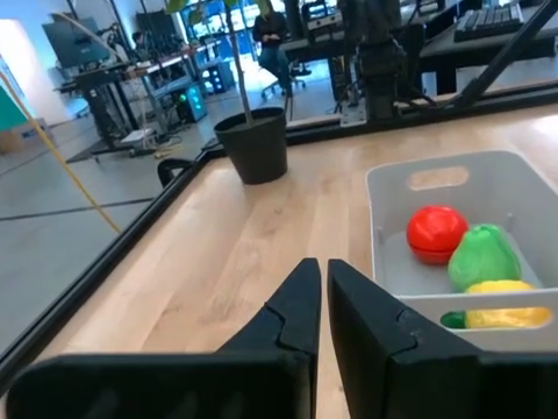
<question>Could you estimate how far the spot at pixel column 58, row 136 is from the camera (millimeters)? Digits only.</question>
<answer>5238</answer>
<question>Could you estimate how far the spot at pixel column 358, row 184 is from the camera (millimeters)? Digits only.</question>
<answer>530</answer>
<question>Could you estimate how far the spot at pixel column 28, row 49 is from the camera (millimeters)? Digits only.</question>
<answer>4957</answer>
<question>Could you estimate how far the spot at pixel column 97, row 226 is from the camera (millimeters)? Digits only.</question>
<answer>2807</answer>
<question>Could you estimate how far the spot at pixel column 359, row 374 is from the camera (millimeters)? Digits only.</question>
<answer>75</answer>
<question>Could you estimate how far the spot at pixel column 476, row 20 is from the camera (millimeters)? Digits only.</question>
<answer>977</answer>
